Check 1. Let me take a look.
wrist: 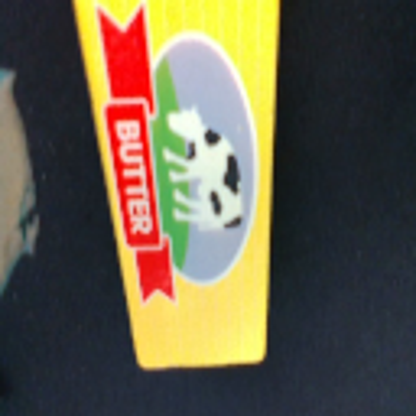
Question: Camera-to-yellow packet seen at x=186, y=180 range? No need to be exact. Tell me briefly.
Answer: Around 0.07 meters.

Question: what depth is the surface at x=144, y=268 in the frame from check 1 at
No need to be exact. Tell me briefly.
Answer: Estimated at 0.08 meters.

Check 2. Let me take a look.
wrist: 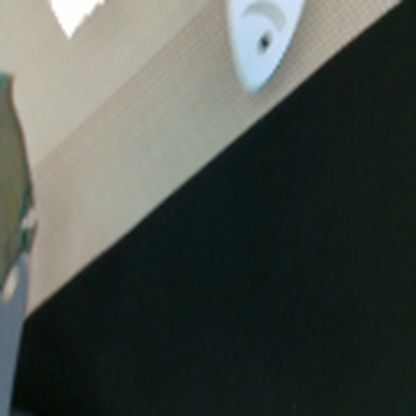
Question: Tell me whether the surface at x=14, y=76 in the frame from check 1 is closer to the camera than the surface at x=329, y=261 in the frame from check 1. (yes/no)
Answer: Yes.

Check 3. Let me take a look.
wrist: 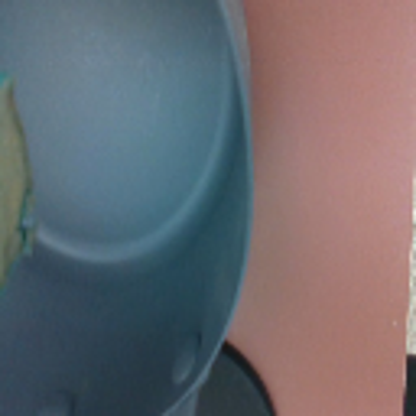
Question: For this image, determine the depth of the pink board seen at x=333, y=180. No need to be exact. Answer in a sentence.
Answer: Its depth is about 0.16 meters.

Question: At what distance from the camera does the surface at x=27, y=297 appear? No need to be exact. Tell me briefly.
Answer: Estimated at 0.17 meters.

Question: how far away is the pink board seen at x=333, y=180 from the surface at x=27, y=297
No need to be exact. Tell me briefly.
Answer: Looks like 0.13 meters.

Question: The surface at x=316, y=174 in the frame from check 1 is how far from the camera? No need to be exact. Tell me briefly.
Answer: Depth: 0.09 meters.

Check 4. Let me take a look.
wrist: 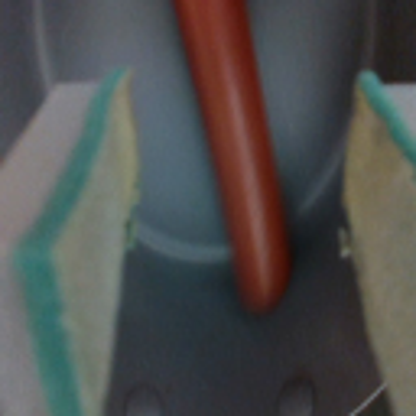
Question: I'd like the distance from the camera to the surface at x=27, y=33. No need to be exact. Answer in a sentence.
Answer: That's 0.13 meters.

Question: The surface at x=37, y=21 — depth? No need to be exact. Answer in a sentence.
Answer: The camera is 0.13 meters from the surface at x=37, y=21.

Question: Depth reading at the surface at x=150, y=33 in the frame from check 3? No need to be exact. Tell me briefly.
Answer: 0.15 meters or so.

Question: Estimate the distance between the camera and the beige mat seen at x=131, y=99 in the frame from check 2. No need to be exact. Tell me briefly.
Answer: 0.18 meters.

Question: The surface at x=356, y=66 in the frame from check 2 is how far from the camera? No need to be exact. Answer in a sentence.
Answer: I'd estimate 0.17 meters.

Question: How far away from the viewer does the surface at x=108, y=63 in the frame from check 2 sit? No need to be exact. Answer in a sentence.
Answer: I'd estimate 0.17 meters.

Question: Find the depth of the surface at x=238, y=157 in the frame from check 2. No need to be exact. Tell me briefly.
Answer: Around 0.18 meters.

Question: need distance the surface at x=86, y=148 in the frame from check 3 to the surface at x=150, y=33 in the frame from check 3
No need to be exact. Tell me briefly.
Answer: roughly 0.04 meters

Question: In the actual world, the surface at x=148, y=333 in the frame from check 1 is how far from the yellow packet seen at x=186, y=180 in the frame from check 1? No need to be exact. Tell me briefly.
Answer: Best guess: 0.03 meters.

